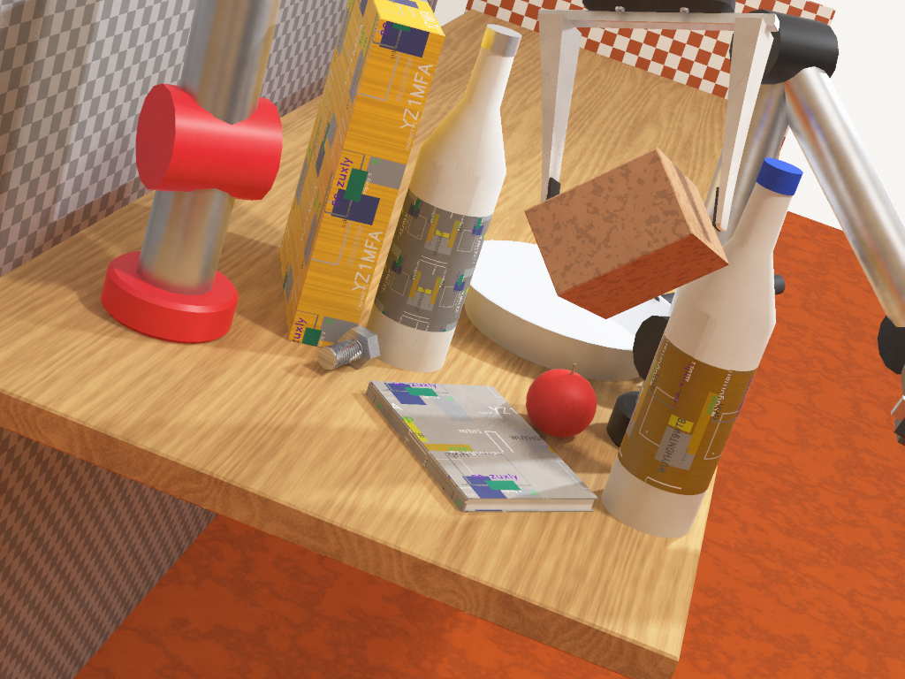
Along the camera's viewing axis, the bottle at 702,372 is 1.19 meters out.
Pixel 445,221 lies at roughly 1.34 meters from the camera.
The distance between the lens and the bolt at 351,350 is 1.34 meters.
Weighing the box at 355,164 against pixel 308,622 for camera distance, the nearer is the box at 355,164.
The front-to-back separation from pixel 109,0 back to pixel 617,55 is 1.41 meters.
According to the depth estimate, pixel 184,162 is 1.24 meters from the camera.
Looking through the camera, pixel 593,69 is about 2.79 meters away.
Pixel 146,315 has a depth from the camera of 1.29 meters.
